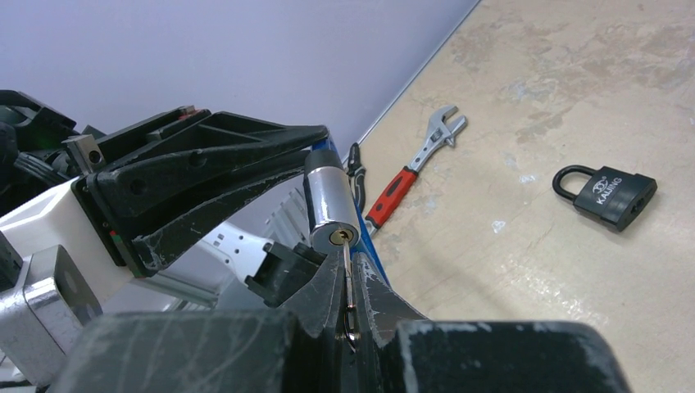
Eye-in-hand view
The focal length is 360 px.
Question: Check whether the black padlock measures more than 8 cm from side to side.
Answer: no

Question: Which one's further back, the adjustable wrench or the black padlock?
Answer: the adjustable wrench

